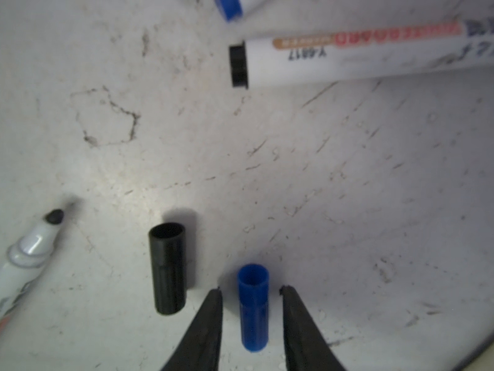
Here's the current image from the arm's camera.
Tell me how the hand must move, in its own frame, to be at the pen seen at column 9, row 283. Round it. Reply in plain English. Go 9 centimeters to the left, 2 centimeters up and 1 centimeter back.
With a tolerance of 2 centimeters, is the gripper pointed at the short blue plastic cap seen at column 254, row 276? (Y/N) Y
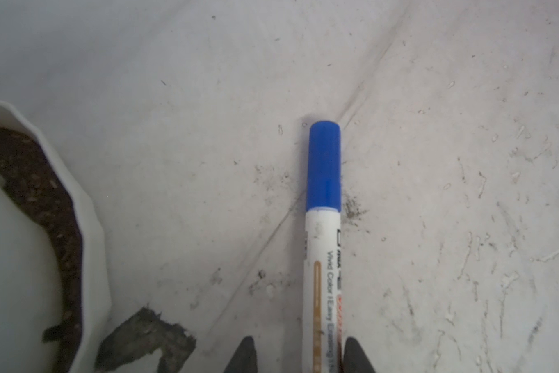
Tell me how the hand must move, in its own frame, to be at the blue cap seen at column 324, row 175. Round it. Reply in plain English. Go 1 centimeter to the right, 5 centimeters up and 4 centimeters forward.
